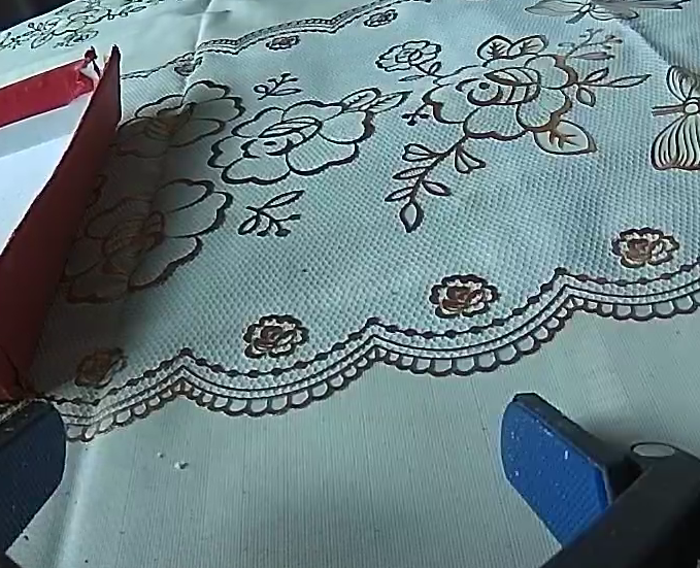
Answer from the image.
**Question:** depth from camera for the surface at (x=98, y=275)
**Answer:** Its depth is about 251 millimeters.

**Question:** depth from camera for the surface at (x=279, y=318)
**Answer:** Its depth is about 213 millimeters.

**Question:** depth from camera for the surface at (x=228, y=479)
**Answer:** Its depth is about 172 millimeters.

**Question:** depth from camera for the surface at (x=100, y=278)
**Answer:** Its depth is about 248 millimeters.

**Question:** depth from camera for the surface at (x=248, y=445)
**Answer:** Its depth is about 179 millimeters.

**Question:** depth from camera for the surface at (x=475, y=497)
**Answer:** Its depth is about 153 millimeters.

